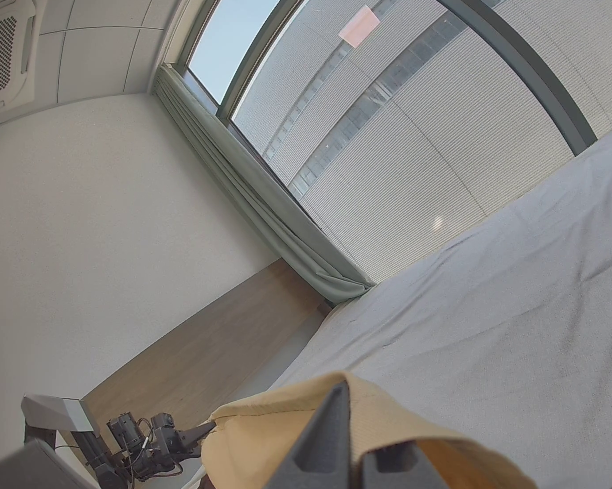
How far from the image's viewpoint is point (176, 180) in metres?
1.48

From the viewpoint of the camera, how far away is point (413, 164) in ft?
3.31

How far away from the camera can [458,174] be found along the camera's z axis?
0.90m

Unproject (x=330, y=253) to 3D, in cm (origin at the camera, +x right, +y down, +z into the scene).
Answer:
(13.7, 4.9, 130.3)

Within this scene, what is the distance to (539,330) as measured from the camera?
0.678ft

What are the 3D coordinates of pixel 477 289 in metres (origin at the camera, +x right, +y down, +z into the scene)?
(0.394, 0.101, 0.433)

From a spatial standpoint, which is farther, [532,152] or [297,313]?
[297,313]

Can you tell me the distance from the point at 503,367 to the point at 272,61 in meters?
1.77

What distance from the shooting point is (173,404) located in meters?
0.75

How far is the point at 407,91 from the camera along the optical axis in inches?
36.09

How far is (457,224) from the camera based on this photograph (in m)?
0.96

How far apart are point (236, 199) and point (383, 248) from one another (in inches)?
38.21

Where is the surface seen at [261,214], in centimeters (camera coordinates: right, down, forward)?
(-27.5, -18.3, 141.8)

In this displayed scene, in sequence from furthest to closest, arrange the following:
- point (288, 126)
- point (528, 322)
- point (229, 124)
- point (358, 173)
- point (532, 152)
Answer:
point (229, 124) > point (288, 126) > point (358, 173) > point (532, 152) > point (528, 322)

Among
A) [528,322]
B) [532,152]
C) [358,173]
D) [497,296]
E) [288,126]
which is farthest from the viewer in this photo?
[288,126]

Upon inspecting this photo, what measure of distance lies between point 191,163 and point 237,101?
0.55m

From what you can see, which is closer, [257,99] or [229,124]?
[257,99]

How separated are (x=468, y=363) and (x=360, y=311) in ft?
2.34

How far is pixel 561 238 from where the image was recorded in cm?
29.5

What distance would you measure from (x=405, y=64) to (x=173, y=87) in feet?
5.60

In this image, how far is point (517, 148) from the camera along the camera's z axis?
2.307ft

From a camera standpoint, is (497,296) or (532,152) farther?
(532,152)

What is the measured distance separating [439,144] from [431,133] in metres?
0.07
